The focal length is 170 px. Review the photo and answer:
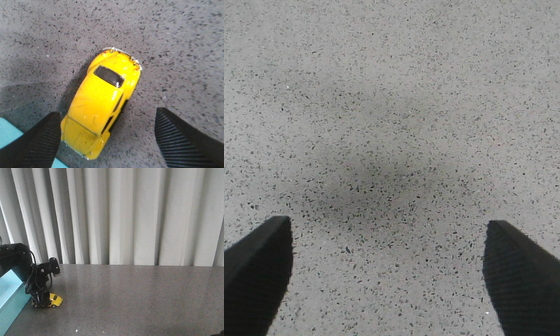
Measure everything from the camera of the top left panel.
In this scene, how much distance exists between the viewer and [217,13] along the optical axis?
14.9cm

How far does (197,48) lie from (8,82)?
0.211m

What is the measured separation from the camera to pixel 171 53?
161 mm

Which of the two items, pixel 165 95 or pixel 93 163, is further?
pixel 93 163

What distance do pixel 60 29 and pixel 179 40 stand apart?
12.2 cm

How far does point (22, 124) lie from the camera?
206 millimetres

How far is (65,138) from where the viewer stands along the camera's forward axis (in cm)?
16.7

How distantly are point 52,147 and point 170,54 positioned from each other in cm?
12.5

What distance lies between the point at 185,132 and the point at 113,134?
0.111 m

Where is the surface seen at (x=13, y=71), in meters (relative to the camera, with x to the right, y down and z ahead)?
(-0.117, -0.005, 0.205)

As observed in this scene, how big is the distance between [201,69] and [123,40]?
7.7 centimetres

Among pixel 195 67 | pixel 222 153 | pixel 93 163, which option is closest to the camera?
pixel 222 153

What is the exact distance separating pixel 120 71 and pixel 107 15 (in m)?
0.064

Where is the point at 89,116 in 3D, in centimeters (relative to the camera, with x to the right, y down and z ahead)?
(-1.8, 3.4, 14.2)

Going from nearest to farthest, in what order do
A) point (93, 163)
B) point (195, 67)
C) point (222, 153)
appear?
point (222, 153) → point (195, 67) → point (93, 163)

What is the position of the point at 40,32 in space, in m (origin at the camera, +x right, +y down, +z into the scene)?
(-0.080, -0.049, 0.193)

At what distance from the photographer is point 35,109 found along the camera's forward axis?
201 mm

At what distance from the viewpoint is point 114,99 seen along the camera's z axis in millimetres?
141

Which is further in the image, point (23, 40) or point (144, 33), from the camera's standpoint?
point (23, 40)

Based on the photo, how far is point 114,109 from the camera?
0.144 meters

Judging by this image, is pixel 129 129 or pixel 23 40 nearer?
pixel 129 129

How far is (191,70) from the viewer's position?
0.516ft

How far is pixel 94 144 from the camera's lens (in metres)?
0.158
